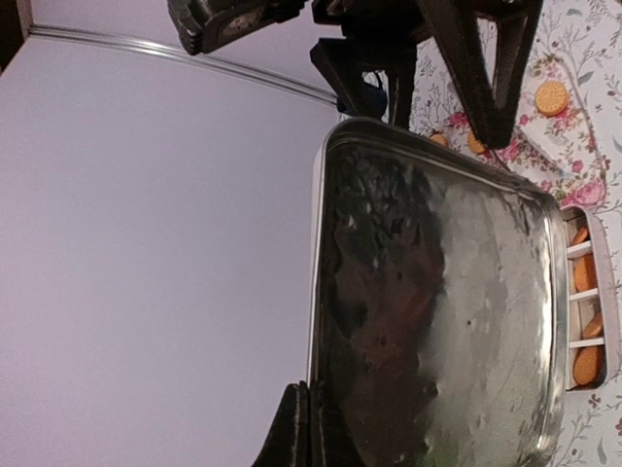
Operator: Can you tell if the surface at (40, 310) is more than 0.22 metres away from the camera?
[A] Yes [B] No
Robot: [A]
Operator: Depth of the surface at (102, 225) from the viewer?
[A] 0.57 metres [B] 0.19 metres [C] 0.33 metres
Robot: [A]
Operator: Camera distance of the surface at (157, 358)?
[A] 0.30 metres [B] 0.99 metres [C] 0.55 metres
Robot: [C]
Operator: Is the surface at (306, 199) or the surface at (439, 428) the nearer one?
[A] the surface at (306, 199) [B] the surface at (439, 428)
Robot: [B]
